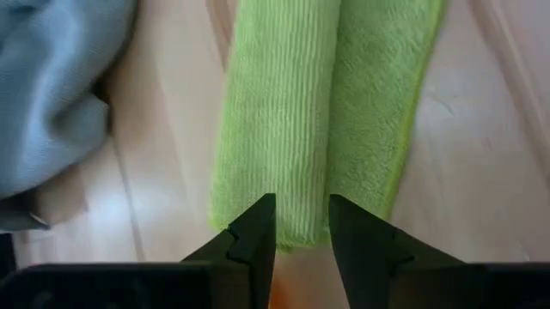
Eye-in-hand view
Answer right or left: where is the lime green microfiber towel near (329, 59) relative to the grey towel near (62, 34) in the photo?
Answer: Right.
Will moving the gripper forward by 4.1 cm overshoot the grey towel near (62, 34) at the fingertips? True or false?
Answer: False.
